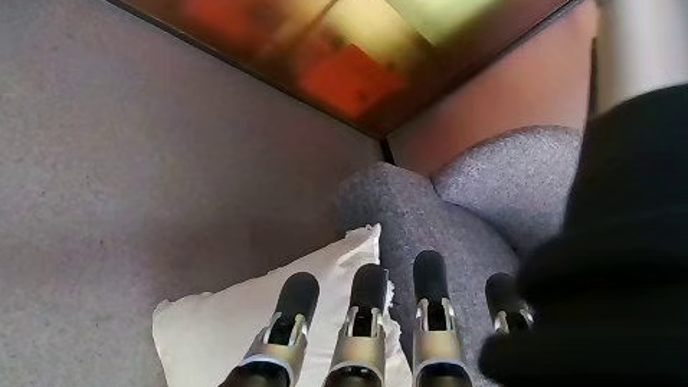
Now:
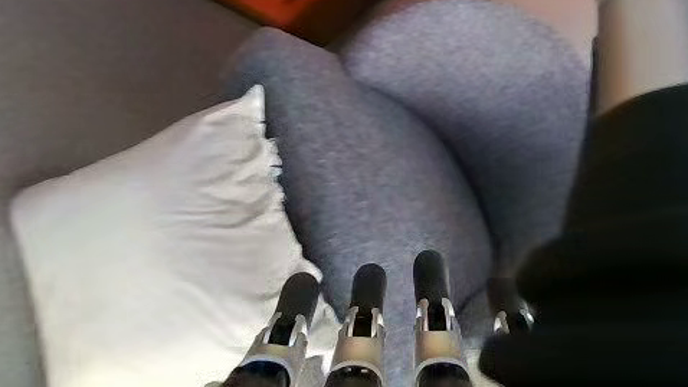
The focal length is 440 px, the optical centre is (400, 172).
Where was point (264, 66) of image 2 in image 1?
[377, 200]
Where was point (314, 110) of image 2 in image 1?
[420, 242]
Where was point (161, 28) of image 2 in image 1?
[257, 131]
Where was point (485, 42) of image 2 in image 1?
[559, 166]
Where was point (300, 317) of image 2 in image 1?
on the gripper
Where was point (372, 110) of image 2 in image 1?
[458, 230]
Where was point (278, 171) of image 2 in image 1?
[390, 303]
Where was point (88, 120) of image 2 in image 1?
[205, 229]
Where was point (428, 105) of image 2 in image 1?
[499, 217]
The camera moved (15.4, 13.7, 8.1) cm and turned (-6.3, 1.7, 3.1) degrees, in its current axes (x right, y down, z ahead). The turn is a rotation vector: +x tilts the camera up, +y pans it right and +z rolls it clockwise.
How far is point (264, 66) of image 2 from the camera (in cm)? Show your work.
Match in image 1: (377, 200)
Lens distortion: small
Corrected for the turn = (377, 200) rotated by (6.3, -1.7, -3.1) degrees = (364, 153)
Shift in x = 364 - 264 = 100 px
Pixels from centre = 364 - 400 = -36 px
Depth = (focal length * move right - pixels from centre * move ahead) / shift = (440 * 15.4 - (-36) * 8.1) / 100 = (6776 - (-291.6)) / 100 = 7067.6 / 100 = 70.7 cm
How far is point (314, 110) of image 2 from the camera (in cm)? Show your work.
Match in image 1: (420, 242)
Lens distortion: small
Corrected for the turn = (420, 242) rotated by (6.3, -1.7, -3.1) degrees = (409, 192)
Shift in x = 409 - 314 = 95 px
Pixels from centre = 409 - 400 = 9 px
Depth = (focal length * move right - pixels from centre * move ahead) / shift = (440 * 15.4 - 9 * 8.1) / 95 = (6776 - 72.9) / 95 = 6703.1 / 95 = 70.6 cm
